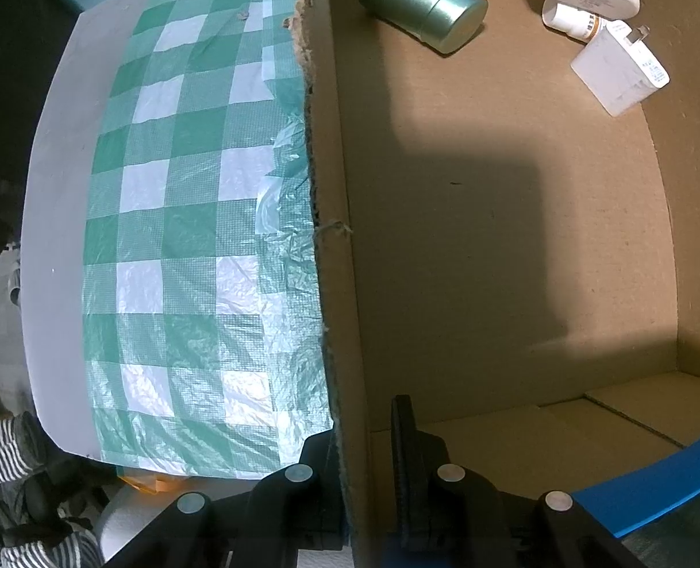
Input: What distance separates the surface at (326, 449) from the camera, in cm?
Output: 8.7 cm
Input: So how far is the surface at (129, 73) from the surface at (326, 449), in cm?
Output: 26.7 cm
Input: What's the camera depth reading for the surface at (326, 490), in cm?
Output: 7.3 cm
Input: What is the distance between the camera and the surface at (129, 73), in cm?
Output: 18.2 cm
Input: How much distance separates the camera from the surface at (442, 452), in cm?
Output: 8.3 cm
